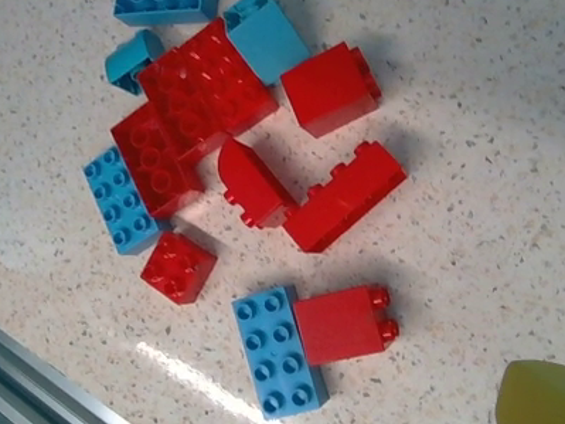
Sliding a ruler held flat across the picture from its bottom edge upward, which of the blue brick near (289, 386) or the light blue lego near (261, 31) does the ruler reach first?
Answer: The blue brick
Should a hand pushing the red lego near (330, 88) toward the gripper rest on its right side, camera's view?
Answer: Yes
